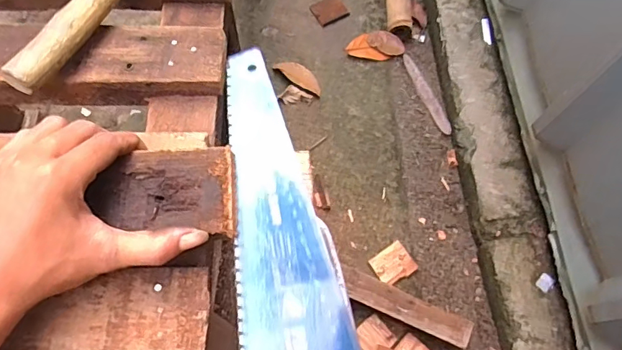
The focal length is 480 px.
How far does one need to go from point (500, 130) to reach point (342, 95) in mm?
282

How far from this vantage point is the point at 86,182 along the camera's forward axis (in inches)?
11.04

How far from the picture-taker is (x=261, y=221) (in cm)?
32.9

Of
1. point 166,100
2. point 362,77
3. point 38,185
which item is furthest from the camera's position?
point 362,77

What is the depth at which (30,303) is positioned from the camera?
0.27m

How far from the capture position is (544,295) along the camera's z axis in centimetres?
72.4

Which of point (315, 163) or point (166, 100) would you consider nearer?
point (166, 100)

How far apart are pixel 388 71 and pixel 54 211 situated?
2.498 feet

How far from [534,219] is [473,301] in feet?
0.53

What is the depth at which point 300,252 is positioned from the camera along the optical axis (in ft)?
1.06

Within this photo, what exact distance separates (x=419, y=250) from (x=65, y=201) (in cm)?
63.7

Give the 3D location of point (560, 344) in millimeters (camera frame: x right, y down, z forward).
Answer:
(352, 239, 699)

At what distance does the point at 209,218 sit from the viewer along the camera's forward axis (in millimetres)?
310

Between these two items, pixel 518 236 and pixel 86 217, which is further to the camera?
pixel 518 236

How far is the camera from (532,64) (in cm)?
75.5

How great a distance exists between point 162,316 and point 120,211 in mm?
77

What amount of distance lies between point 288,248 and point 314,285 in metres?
0.03

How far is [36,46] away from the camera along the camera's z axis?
0.36m

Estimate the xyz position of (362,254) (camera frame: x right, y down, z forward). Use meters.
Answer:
(0.084, 0.128, 0.791)

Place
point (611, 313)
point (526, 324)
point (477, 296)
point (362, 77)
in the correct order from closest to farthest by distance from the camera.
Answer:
point (611, 313) → point (526, 324) → point (477, 296) → point (362, 77)

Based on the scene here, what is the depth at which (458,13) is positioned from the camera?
910mm

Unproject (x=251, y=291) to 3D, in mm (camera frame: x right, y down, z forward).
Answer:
(-39, 76, 319)

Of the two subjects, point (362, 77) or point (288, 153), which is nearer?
point (288, 153)
